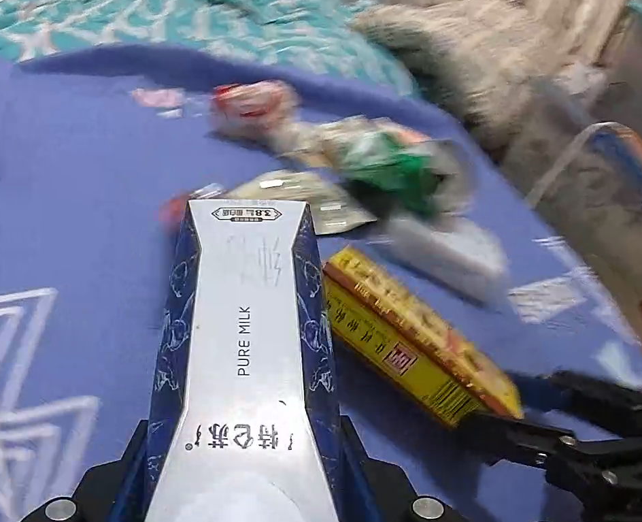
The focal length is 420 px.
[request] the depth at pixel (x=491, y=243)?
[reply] 323 millimetres
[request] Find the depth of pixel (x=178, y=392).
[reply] 103 millimetres
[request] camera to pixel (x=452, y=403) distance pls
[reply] 183 millimetres
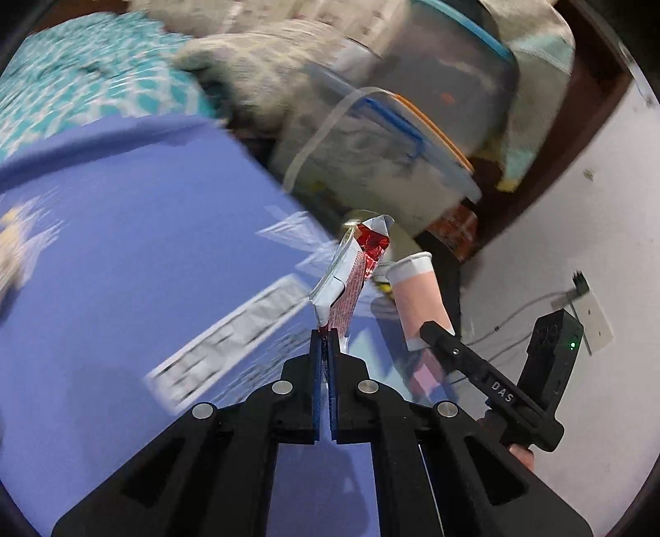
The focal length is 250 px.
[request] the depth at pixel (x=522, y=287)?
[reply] 787 millimetres
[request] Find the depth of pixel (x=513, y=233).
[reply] 982 millimetres
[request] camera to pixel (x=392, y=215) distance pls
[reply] 545 millimetres
